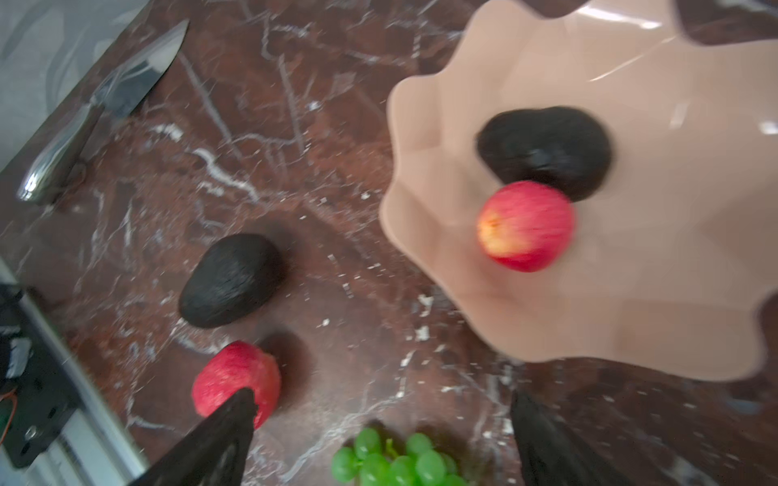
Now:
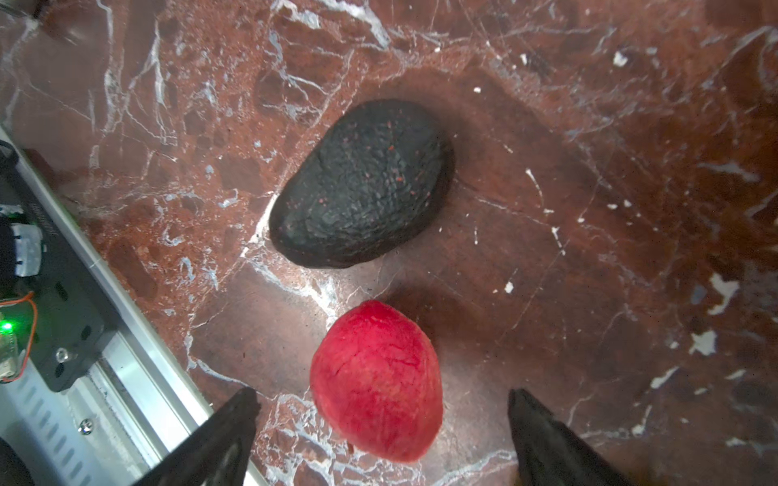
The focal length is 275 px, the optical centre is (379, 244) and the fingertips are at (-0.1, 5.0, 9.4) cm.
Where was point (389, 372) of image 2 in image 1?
[229, 372]
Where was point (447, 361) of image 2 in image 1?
[293, 376]
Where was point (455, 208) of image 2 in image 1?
[295, 281]
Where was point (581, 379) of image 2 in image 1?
[367, 370]
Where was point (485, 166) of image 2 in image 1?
[308, 256]
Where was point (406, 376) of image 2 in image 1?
[240, 373]
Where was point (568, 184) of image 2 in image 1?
[349, 259]
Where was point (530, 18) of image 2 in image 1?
[324, 181]
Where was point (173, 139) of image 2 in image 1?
[133, 266]
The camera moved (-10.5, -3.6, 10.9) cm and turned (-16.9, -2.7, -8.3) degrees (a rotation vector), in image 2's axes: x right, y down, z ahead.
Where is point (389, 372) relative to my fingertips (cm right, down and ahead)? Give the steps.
Match in image 1: (229, 372)
Lens distortion: small
Without the rotation = (229, 372) rotated by (16.9, 2.7, 8.3) degrees = (246, 262)
Shift in x = 246 - 389 = -143 px
Pixels from centre = 246 - 379 = -133 px
Depth = (focal length × move right - pixels from centre × move ahead) / shift = (275 × (-10.5) - (-133) × 10.9) / (-143) = (-2887.5 - (-1449.7)) / (-143) = -1437.8 / (-143) = 10.1 cm
Right of the camera ≈ 0.4 cm
Down from the camera ≈ 4.4 cm
Offset = (right, down, depth) - fingertips = (0.4, 4.4, 10.1) - (-0.1, 5.0, 9.4) = (0.5, -0.6, 0.7) cm
Would closing now pinch that exact spot? maybe
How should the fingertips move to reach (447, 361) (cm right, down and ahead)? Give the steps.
Match in image 1: (293, 376)
Lens distortion: small
Without the rotation = (293, 376) rotated by (16.9, 2.7, 8.3) degrees = (303, 274)
Shift in x = 303 - 447 = -144 px
Pixels from centre = 303 - 379 = -76 px
Depth = (focal length × move right - pixels from centre × move ahead) / shift = (275 × (-10.5) - (-76) × 10.9) / (-144) = (-2887.5 - (-828.4)) / (-144) = -2059.1 / (-144) = 14.3 cm
Right of the camera ≈ 3.5 cm
Down from the camera ≈ 5.7 cm
Offset = (right, down, depth) - fingertips = (3.5, 5.7, 14.3) - (-0.1, 5.0, 9.4) = (3.6, 0.7, 4.9) cm
Would closing now pinch that exact spot? no
